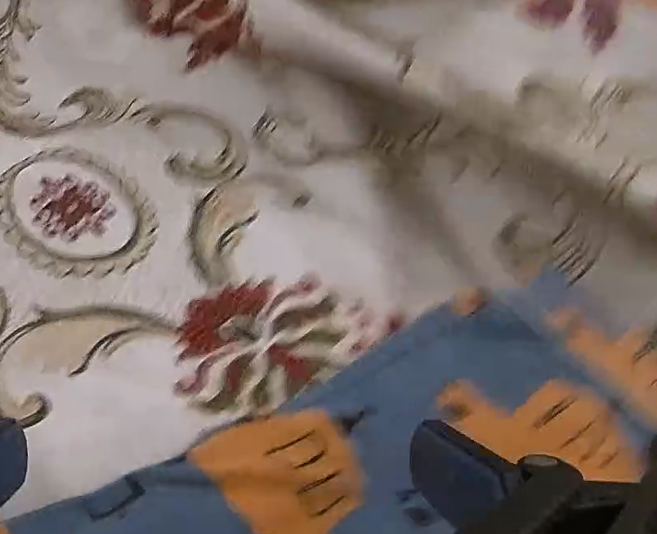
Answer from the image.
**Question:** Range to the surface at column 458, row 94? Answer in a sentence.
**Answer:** Along the camera's viewing axis, the surface at column 458, row 94 is 25.9 cm out.

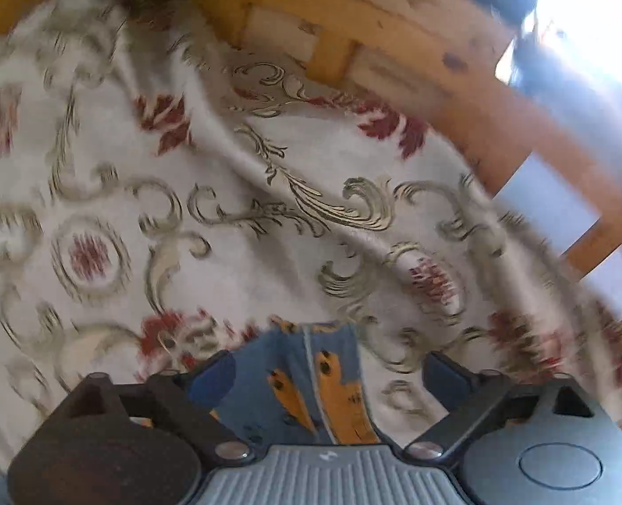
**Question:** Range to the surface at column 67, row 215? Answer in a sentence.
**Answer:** Along the camera's viewing axis, the surface at column 67, row 215 is 23.3 cm out.

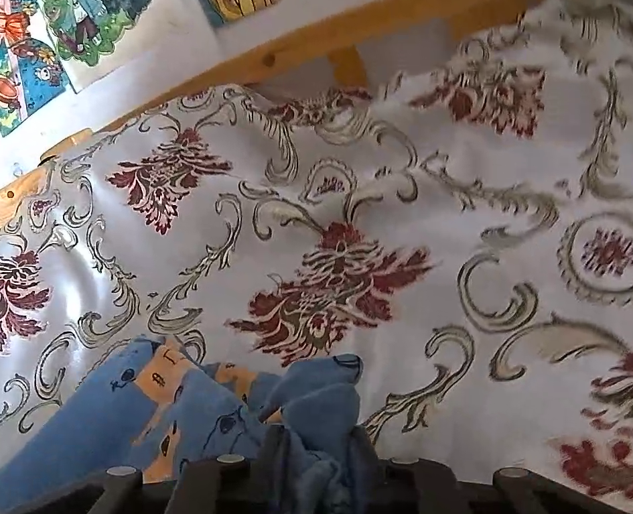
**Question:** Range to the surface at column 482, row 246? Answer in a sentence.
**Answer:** Along the camera's viewing axis, the surface at column 482, row 246 is 32.5 cm out.

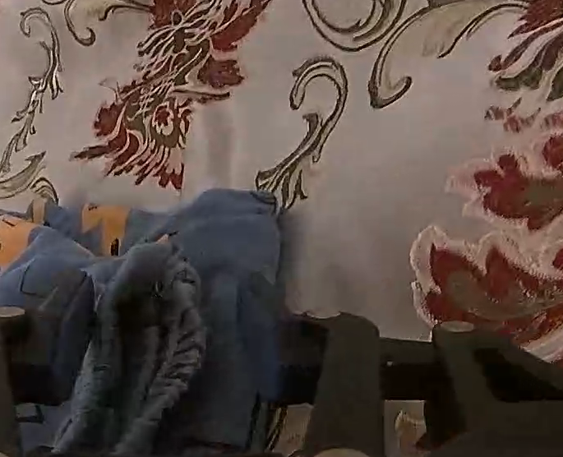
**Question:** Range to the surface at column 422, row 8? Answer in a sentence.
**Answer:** Along the camera's viewing axis, the surface at column 422, row 8 is 22.7 cm out.

